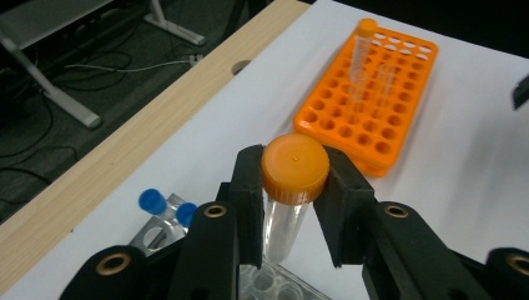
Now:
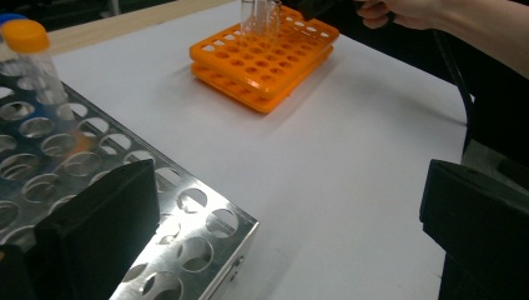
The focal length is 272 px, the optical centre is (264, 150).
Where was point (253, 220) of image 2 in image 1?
out of view
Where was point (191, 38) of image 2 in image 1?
[275, 84]
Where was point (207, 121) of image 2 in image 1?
hidden
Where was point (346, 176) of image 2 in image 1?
[481, 243]
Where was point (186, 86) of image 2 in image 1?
hidden
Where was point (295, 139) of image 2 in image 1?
[415, 201]
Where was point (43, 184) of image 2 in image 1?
out of view
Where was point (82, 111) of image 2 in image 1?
hidden
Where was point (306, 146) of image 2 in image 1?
[429, 209]
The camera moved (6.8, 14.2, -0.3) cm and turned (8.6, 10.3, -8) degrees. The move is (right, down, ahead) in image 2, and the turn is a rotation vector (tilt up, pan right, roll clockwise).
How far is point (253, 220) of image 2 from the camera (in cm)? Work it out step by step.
Match in image 1: out of view, so can't triangulate
Depth ≈ 16.9 cm
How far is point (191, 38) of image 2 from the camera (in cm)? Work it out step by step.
Match in image 1: (275, 84)
Lens distortion: small
Without the rotation = (275, 84) rotated by (-8.6, -10.3, 8) degrees = (232, 124)
Disparity in y = 124 - 38 = 86 px
Pixels from centre = 124 - 150 = -26 px
Depth = (focal length × move down - pixels from centre × move ahead) / disparity = (272 × 14.2 - (-26) × (-0.3)) / 86 = (3862.4 - 7.8) / 86 = 3854.6 / 86 = 44.8 cm
